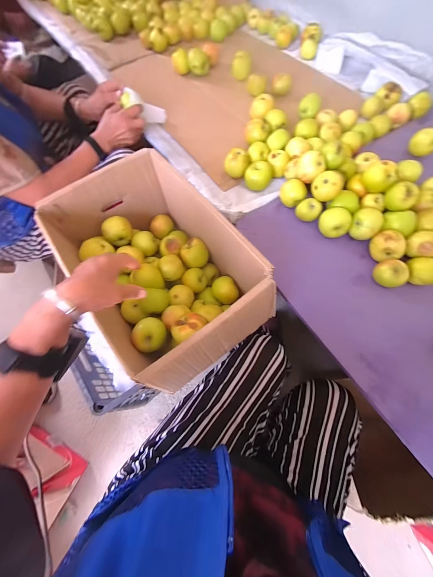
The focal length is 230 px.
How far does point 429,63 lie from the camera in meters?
0.631

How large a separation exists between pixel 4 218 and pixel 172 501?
0.728 metres

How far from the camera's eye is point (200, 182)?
0.617 metres

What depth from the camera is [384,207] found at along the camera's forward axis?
0.518 m

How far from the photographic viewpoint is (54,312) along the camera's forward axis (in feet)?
0.850

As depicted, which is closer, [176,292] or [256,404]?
[256,404]

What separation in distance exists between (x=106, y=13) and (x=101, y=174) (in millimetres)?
947

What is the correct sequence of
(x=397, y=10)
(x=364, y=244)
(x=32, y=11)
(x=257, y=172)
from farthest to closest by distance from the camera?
(x=32, y=11) → (x=397, y=10) → (x=257, y=172) → (x=364, y=244)

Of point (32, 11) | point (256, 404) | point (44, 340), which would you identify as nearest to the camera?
point (44, 340)

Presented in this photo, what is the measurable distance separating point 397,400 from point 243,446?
274 mm

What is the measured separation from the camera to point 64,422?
2.602 feet

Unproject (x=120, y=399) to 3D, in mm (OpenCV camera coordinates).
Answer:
(-228, 263, 556)

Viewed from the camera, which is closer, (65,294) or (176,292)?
(65,294)

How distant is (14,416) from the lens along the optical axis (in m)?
0.240

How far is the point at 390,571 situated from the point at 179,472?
853mm

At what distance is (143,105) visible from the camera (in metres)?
0.639

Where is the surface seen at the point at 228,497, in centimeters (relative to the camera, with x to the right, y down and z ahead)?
(1.0, 18.6, 20.8)

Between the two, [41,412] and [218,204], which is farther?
[41,412]

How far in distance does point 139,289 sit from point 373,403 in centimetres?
43.6

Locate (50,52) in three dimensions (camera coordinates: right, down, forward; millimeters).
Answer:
(-840, -1193, 1186)

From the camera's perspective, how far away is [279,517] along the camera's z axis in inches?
8.89

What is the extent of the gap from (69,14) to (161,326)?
4.917 feet

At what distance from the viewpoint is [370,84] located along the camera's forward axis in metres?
0.726
